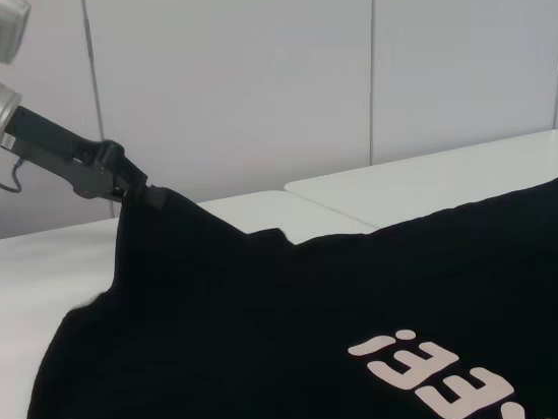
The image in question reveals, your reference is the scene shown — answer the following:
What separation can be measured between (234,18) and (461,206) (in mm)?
371

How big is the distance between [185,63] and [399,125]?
0.361m

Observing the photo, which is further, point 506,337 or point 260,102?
point 260,102

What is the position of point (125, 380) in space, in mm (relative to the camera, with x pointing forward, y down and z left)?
(384, 106, 95)

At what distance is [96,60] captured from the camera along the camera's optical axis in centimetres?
73.5

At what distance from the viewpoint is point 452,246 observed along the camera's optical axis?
0.591m

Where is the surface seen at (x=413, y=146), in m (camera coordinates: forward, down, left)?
(0.988, -0.100, -0.215)

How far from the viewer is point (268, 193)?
81.3cm

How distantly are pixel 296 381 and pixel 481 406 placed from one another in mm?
108

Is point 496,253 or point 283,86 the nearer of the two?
point 496,253

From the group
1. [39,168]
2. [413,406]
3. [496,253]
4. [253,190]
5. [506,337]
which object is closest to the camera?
[413,406]

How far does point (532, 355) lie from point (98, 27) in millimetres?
583

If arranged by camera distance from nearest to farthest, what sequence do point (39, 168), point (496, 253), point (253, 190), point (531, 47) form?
point (496, 253) < point (39, 168) < point (253, 190) < point (531, 47)

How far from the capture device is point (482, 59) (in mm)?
1000

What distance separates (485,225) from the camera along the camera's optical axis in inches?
25.45

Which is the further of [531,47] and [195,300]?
[531,47]

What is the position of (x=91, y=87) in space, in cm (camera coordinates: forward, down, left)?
(74.1, -14.5, 22.4)

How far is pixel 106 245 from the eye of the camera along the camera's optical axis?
647mm

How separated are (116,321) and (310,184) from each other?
438 mm

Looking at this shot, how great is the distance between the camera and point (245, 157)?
857mm

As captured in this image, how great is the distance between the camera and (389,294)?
1.620ft

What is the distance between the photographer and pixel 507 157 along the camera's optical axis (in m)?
0.949

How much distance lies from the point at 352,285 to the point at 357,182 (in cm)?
35.0
